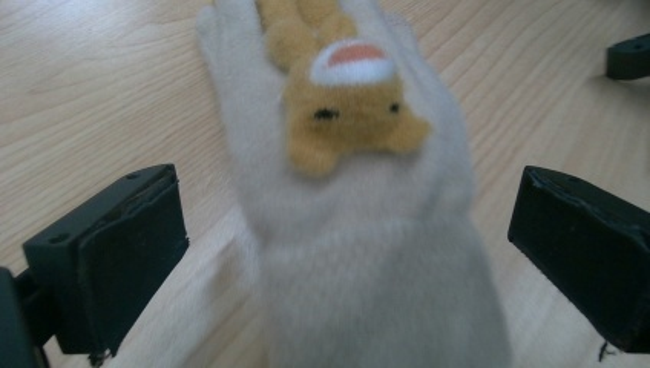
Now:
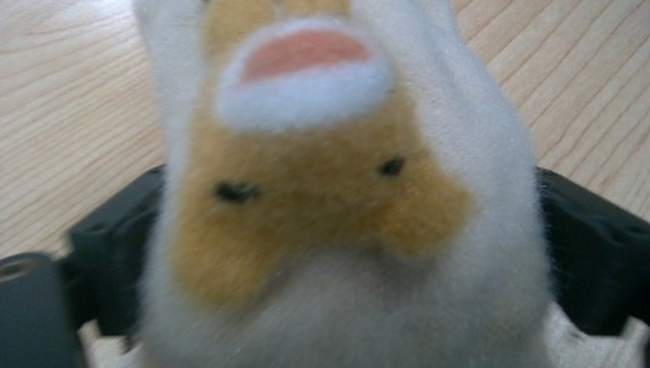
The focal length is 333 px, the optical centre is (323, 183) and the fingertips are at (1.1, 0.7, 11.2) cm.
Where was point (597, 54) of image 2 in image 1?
[509, 69]
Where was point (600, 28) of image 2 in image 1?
[510, 53]
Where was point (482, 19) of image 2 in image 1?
[435, 44]
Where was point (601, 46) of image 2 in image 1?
[512, 65]
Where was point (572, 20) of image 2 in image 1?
[493, 47]
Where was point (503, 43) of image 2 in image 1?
[449, 61]
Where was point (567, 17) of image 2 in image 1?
[490, 45]
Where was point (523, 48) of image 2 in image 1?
[462, 64]
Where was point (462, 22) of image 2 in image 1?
[422, 46]
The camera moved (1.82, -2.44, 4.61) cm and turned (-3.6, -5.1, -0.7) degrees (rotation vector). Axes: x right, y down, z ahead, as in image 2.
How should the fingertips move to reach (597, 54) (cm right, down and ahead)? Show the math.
Same point in image 1: (509, 69)
Lens distortion: small
Without the rotation = (509, 69) rotated by (3.6, 5.1, 0.7) degrees = (557, 40)
Disparity in x = 557 − 597 = -40 px
Pixels from centre = 557 − 323 = 234 px
Depth = (focal length × move right − pixels from centre × move ahead) / disparity = (333 × 1.82 − 234 × 4.61) / (-40) = (606.06 − 1078.74) / (-40) = -472.68 / (-40) = 11.8 cm
Right of the camera = (x − centre x) × depth / focal length = (597 − 323) × 11.8 / 333 = 9.7 cm
Down from the camera = (y − centre y) × depth / focal length = (54 − 183) × 11.8 / 333 = -4.6 cm
Offset = (right, down, depth) − fingertips = (9.7, -4.6, 11.8) − (1.1, 0.7, 11.2) = (8.6, -5.3, 0.6) cm
If I closed now, would that point be between the fingertips? no
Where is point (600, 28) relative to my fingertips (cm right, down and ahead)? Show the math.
Same point in image 1: (510, 53)
Lens distortion: small
Without the rotation = (510, 53) rotated by (3.6, 5.1, 0.7) degrees = (559, 22)
Disparity in x = 559 − 600 = -41 px
Pixels from centre = 559 − 323 = 236 px
Depth = (focal length × move right − pixels from centre × move ahead) / disparity = (333 × 1.82 − 236 × 4.61) / (-41) = (606.06 − 1087.96) / (-41) = -481.9 / (-41) = 11.8 cm
Right of the camera = (x − centre x) × depth / focal length = (600 − 323) × 11.8 / 333 = 9.8 cm
Down from the camera = (y − centre y) × depth / focal length = (28 − 183) × 11.8 / 333 = -5.5 cm
Offset = (right, down, depth) − fingertips = (9.8, -5.5, 11.8) − (1.1, 0.7, 11.2) = (8.7, -6.2, 0.6) cm
If I closed now, would that point be between the fingertips? no
